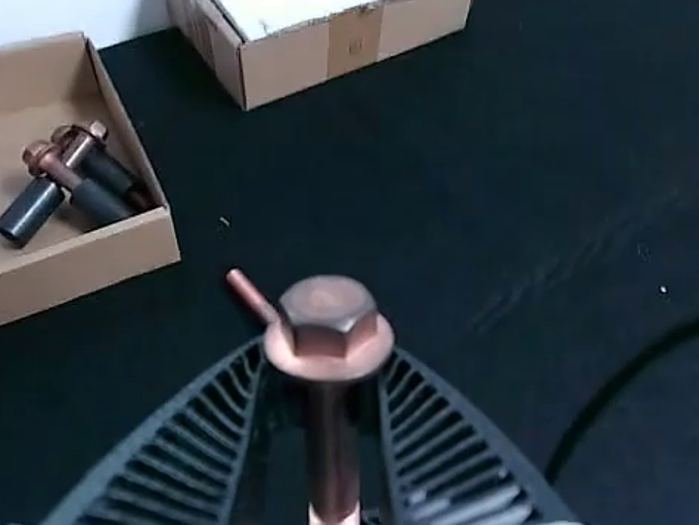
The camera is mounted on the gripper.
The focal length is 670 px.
Prompt: How far does the camera sit from the point at <224, 294>? (Unit: cm) Digits only.
Response: 35.7

Prompt: Estimate the true distance between the point at <124, 363> and the point at <567, 224>. (Unit: cm) Digits only.
Response: 25.8

Prompt: What's the z-distance of the point at <124, 363> from the camera? (Unit: cm) Digits only.
Response: 33.1

Prompt: How much distance separates the camera from the point at <516, 254>? (Unit: cm) Digits only.
Response: 38.2

Prompt: From the point at <516, 254>, how far is the point at <52, 270>? (Unit: cm) Digits only.
Response: 24.5

